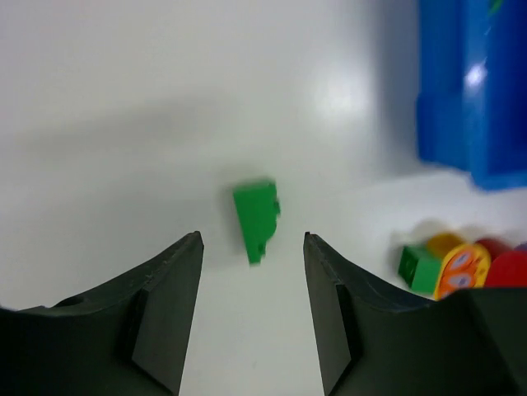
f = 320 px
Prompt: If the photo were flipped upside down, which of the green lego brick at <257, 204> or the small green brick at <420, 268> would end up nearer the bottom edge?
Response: The green lego brick

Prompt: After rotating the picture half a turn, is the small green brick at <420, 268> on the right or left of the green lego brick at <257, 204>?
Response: Left

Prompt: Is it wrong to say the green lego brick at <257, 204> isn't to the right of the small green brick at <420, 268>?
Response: No

